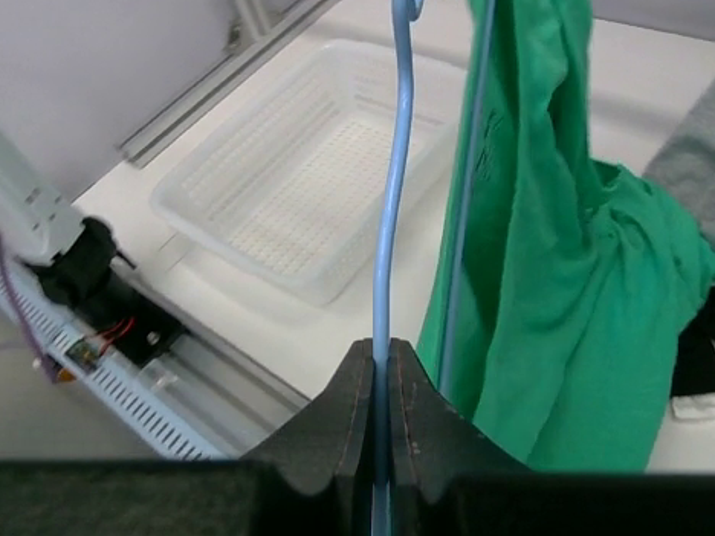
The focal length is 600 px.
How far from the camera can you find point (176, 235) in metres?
0.801

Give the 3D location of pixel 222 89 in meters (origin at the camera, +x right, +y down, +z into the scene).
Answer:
(-0.216, -0.287, 0.972)

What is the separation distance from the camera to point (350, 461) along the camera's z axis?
0.240ft

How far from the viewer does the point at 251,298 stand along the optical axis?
0.705 meters

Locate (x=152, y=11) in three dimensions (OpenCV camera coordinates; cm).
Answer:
(-31.1, -38.9, 92.2)

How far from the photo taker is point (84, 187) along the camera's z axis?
3.148 ft

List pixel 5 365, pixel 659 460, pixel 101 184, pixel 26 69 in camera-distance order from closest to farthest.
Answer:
pixel 659 460
pixel 5 365
pixel 26 69
pixel 101 184

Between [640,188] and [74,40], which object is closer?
[640,188]

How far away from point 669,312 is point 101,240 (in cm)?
55.8

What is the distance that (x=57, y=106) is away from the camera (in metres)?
0.879

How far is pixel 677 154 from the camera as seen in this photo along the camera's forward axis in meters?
0.578

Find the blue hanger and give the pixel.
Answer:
(402,133)

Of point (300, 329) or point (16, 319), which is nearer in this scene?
point (300, 329)

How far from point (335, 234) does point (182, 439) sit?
0.288 meters

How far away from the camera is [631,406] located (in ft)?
1.627

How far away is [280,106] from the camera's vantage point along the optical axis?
785 millimetres

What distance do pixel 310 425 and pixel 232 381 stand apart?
57.1 cm
